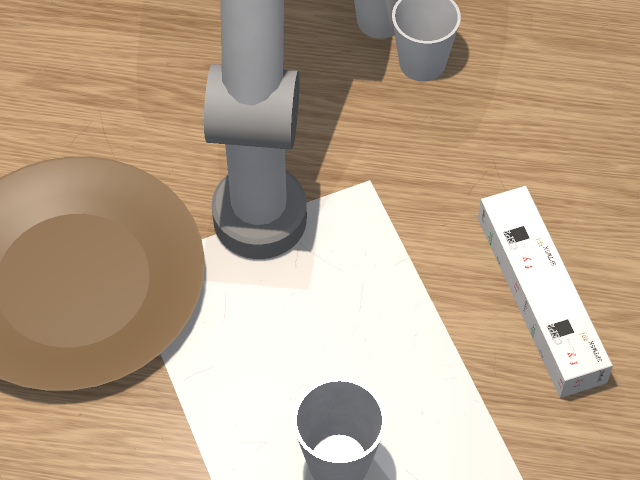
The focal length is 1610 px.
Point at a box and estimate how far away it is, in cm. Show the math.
Location: (544, 292)
Endpoints: (500, 193), (589, 388)
Span in the image = √((589 - 500)² + (388 - 193)²) = 214 px
True span ≈ 20.2 cm
Distance = focal length × true span / span in the image = 1610 × 20.2 / 214 = 152.0 cm
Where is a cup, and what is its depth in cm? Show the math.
Location: (424, 27)
Endpoints: (396, 41), (453, 41)
Span in the image = 453 - 396 = 57 px
True span ≈ 5.5 cm
Distance = focal length × true span / span in the image = 1610 × 5.5 / 57 = 155.4 cm
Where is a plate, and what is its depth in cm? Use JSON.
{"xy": [91, 272], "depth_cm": 150.1}
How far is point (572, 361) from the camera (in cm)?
141.6
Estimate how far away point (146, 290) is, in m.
1.491
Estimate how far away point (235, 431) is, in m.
1.422
